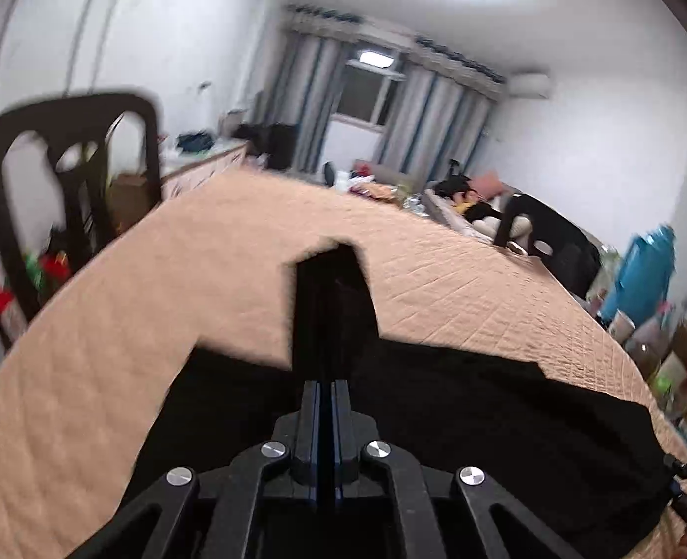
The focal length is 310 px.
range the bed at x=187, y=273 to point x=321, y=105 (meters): 4.2
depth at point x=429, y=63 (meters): 3.4
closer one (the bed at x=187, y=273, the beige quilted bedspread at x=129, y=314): beige quilted bedspread
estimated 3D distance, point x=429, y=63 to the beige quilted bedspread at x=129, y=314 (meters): 4.6
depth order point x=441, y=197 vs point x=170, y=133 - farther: point x=441, y=197
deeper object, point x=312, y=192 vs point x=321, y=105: point x=321, y=105
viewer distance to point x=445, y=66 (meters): 3.4
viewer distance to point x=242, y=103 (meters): 3.2
